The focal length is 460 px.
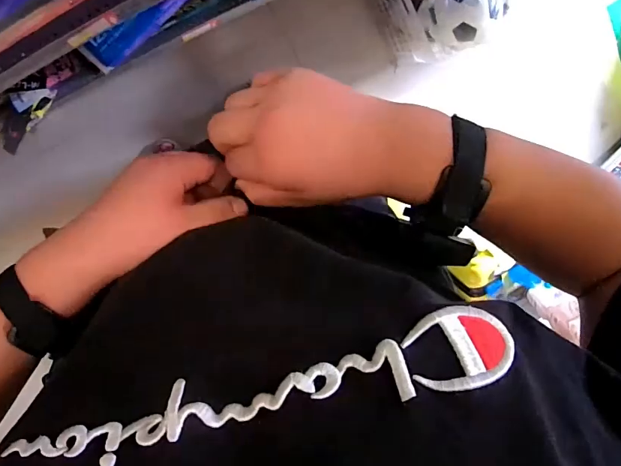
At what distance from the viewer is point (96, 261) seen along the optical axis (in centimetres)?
27.1

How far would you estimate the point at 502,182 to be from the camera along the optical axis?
0.907 feet

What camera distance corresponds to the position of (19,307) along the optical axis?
251mm

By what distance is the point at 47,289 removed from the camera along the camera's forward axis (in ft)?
0.844

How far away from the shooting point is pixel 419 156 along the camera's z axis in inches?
11.38

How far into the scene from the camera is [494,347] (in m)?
0.181

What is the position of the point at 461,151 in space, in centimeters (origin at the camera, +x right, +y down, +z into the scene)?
(9.7, -4.6, 27.7)

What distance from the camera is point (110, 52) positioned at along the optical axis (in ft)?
2.332

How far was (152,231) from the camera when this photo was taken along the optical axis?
284mm

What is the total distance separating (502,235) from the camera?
296 millimetres
